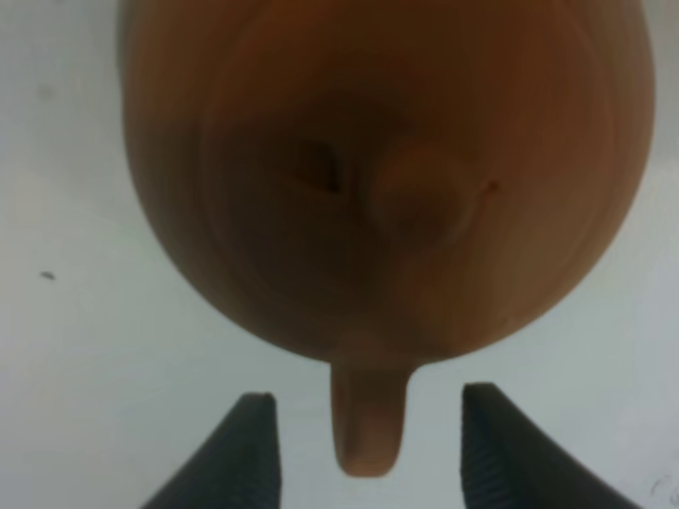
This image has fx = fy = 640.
Give me the range from the camera to the point at (90, 406). Answer: about 19.3 centimeters
Does the point at (52, 300) lie beyond 29 centimeters of the camera? Reply YES or NO. Answer: NO
Which is nearer to the camera, would you say: the point at (491, 490) or the point at (152, 282)? Answer: the point at (491, 490)
Estimate the camera's range to the point at (29, 399). Answer: about 19.2 centimeters
I want to know how far the point at (658, 242) is from the camera. Answer: about 17.6 centimeters
